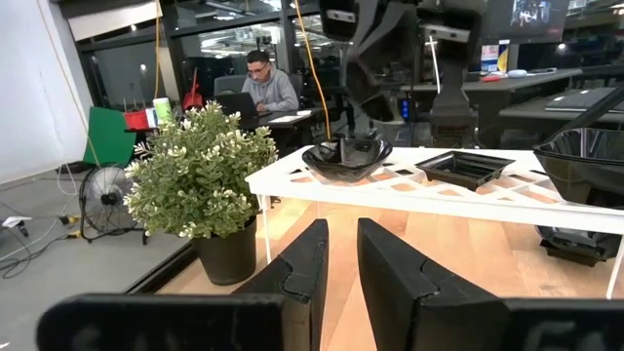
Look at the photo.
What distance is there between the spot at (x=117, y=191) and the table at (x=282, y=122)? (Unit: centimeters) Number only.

142.1

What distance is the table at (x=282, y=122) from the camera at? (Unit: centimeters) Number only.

226.7

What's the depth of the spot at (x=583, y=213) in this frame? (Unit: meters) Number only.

0.195

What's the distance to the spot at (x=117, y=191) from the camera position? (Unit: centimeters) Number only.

245.7

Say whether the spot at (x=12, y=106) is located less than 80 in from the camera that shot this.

nope

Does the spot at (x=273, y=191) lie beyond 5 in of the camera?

yep

